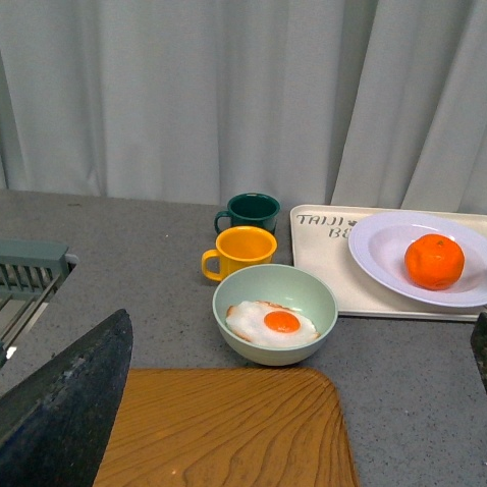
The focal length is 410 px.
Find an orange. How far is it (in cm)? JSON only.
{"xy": [435, 260], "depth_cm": 52.4}
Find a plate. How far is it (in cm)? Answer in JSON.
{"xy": [380, 238], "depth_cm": 63.8}
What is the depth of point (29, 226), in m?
0.647
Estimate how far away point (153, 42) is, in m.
0.580
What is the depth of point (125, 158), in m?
0.689
